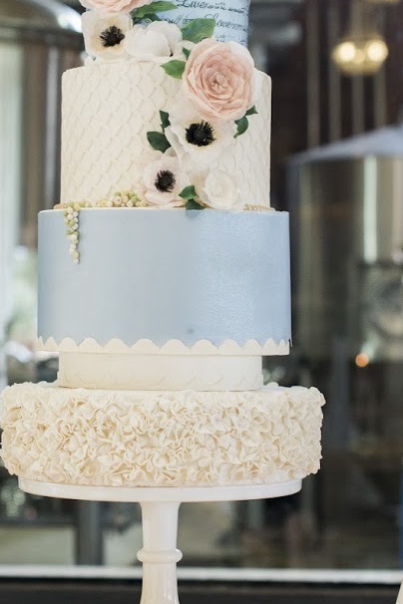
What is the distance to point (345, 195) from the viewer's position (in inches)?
115

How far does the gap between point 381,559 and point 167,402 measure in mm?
1380

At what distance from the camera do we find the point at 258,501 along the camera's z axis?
2.95m

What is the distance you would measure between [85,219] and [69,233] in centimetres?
3

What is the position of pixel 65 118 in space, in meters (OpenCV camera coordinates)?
(-0.17, -0.23, 1.83)

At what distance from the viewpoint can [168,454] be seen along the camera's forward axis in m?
1.65

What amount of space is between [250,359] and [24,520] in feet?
4.17

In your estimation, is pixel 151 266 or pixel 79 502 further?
pixel 79 502

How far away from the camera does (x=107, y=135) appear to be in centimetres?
177

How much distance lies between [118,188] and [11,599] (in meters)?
1.34

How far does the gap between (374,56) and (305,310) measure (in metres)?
0.51

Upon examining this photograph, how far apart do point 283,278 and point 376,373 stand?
3.83ft

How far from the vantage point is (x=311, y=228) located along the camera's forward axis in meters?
2.93

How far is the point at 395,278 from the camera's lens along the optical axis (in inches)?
115

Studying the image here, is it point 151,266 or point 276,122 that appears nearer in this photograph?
point 151,266

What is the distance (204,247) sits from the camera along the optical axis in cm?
172

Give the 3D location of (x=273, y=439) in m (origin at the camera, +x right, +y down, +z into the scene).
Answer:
(0.08, 0.15, 1.71)

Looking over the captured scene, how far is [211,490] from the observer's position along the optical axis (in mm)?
1667

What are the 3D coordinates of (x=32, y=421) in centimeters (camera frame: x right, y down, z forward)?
(-19, 14, 172)

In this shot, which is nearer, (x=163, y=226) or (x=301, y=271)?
(x=163, y=226)

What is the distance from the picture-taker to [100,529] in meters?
2.95
